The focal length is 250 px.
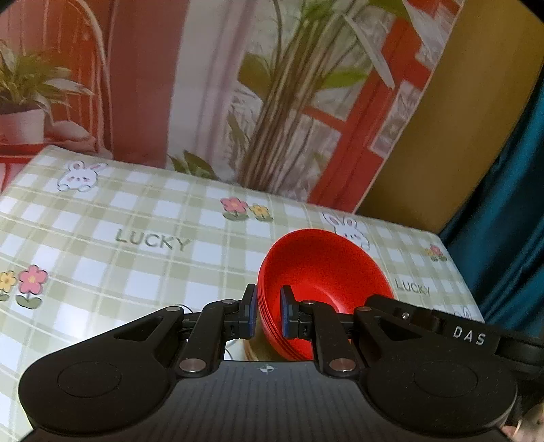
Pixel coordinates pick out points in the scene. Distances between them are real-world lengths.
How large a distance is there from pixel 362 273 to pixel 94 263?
0.850ft

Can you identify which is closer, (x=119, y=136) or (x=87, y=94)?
(x=87, y=94)

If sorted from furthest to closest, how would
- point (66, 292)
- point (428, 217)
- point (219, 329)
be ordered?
point (428, 217) → point (66, 292) → point (219, 329)

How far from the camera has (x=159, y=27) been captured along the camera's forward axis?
0.773 feet

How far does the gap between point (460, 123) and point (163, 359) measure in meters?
0.530

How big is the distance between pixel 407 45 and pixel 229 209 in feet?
1.145

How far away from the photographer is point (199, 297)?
24.1cm

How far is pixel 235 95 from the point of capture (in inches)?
12.68

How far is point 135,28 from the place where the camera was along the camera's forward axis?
0.758 feet

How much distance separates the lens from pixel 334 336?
0.234 ft

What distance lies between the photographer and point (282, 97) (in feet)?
1.062

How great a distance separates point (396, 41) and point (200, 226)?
1.197 feet

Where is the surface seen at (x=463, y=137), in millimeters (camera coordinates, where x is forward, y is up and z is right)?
(345, 156, 388)

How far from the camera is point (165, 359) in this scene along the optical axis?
6.7 centimetres

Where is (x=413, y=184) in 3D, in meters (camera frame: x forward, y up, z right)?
(0.432, 0.071, 0.306)

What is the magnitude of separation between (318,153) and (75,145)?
0.426 m

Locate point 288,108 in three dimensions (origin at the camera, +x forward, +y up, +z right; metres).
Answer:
(0.335, 0.157, 0.043)

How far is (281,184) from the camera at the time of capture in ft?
1.414

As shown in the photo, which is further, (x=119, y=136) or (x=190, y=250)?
(x=119, y=136)

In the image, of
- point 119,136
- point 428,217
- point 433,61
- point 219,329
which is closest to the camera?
point 219,329

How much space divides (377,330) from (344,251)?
0.412 ft

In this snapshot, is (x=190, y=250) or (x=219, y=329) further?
(x=190, y=250)

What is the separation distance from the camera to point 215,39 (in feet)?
0.850
